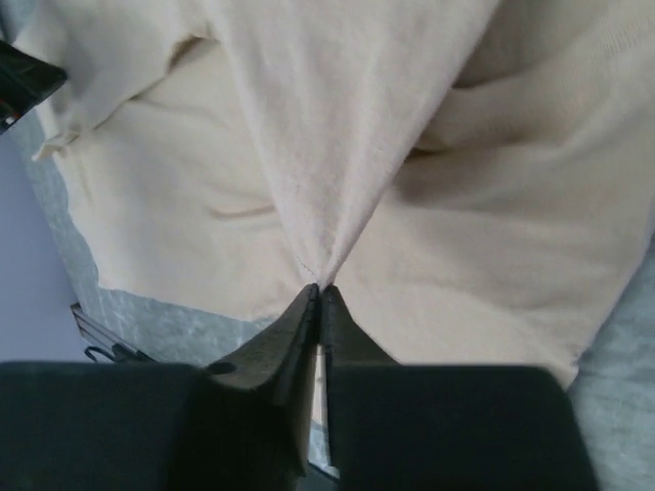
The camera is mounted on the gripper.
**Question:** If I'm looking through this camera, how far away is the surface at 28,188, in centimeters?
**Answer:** 69.6 centimetres.

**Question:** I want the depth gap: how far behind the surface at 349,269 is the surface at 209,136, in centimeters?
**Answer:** 4.3 centimetres.

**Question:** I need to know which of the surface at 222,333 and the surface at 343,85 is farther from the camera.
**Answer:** The surface at 222,333.

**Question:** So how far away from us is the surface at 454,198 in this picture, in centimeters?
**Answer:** 19.3 centimetres.

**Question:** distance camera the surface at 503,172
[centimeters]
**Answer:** 17.4 centimetres.

